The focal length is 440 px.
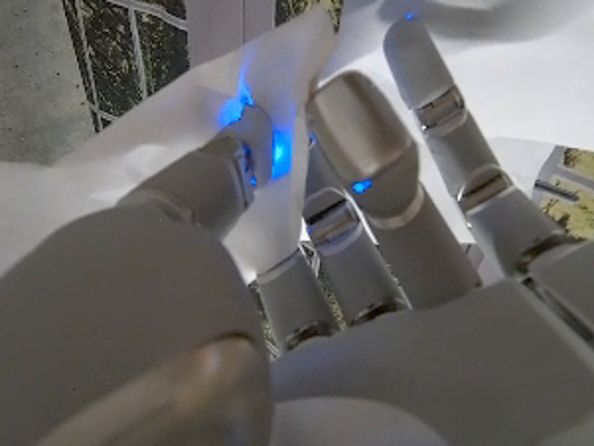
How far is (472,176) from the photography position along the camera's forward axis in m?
0.123

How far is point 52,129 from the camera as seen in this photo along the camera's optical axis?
2.906 ft

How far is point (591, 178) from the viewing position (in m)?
0.338

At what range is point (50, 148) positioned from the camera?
0.898m

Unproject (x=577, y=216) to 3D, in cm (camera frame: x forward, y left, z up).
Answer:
(35.6, -23.8, 0.6)

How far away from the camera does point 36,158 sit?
885mm

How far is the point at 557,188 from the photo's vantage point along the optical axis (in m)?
0.357

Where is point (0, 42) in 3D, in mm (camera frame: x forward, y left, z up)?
(766, 498, 283)

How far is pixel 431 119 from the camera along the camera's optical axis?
13.0 cm

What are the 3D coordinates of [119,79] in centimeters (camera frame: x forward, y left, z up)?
(75.3, 29.7, 22.4)

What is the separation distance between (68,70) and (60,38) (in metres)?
0.054

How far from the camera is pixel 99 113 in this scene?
84.1cm

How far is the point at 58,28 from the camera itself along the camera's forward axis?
815mm
